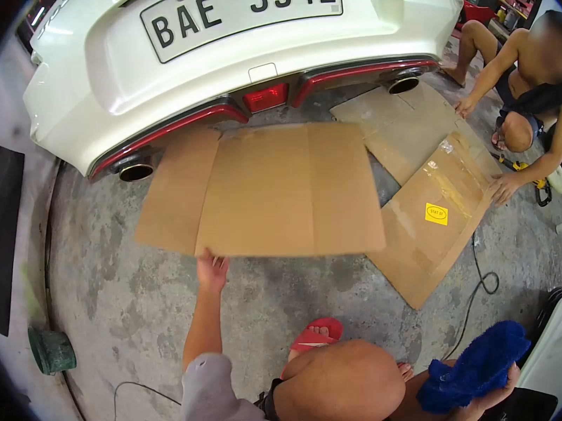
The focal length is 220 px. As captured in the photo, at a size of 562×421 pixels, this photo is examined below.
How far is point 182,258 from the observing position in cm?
70.5

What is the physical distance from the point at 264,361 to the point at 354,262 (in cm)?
43.2

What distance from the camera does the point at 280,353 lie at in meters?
0.567

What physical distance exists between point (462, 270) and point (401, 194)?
38.6 cm

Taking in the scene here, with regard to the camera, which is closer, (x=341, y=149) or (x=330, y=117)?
(x=341, y=149)

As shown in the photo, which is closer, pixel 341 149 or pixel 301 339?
pixel 301 339

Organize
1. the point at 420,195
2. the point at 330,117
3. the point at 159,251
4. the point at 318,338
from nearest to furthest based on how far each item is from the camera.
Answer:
the point at 318,338 → the point at 420,195 → the point at 159,251 → the point at 330,117

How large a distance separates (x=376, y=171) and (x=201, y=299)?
681mm

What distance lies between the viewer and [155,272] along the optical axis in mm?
698

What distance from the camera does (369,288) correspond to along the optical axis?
59.4 centimetres

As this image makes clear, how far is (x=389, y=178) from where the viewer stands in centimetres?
69.8

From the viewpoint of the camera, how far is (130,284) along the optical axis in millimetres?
694

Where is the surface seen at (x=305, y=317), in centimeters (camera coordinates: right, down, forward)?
(7.0, 32.6, 59.8)

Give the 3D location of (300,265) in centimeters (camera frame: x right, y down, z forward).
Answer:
(6.0, 17.0, 64.5)

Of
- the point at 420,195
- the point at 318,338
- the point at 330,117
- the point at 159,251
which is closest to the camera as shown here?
the point at 318,338

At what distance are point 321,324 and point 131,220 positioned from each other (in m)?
0.860

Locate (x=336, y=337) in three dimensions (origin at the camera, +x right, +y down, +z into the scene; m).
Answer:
(0.154, 0.369, 0.533)

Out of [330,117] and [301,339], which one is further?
[330,117]

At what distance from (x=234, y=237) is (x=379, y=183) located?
1.687 ft

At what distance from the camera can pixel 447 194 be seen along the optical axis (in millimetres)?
622

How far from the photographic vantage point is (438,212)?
2.029 feet

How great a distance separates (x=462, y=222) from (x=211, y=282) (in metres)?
0.861

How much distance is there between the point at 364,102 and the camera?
81.2cm
